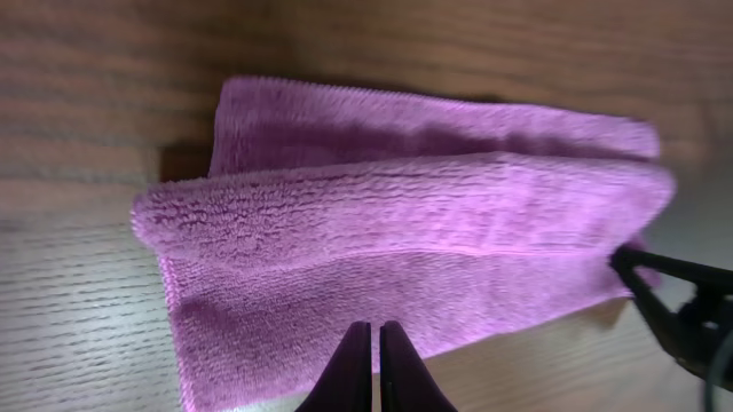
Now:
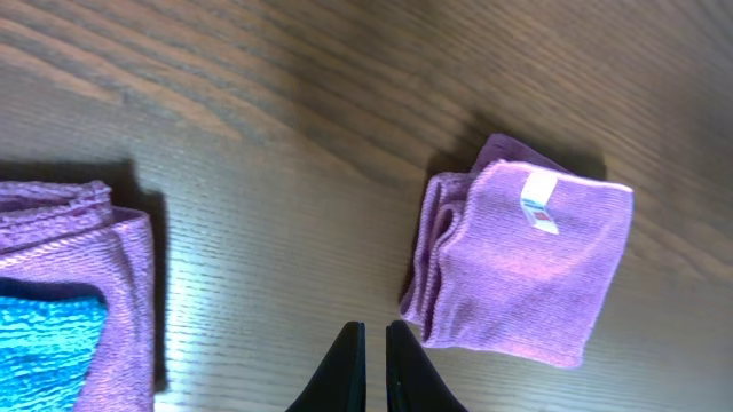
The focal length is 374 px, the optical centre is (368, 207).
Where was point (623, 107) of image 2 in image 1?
out of view
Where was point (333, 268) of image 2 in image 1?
out of view
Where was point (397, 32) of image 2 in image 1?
out of view
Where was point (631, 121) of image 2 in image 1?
out of view
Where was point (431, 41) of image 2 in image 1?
out of view
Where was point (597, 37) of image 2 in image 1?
out of view
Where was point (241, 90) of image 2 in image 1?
out of view
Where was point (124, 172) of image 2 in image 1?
out of view
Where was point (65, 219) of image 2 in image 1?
out of view
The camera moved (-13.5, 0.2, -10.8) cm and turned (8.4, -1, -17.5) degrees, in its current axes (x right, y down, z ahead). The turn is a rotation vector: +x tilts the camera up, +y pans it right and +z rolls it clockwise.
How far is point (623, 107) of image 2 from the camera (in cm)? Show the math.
Match in image 1: out of view, so can't triangulate
Estimated depth ≈ 29.0 cm
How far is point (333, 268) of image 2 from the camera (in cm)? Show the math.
Match in image 1: out of view, so can't triangulate
Estimated depth ≈ 23.5 cm
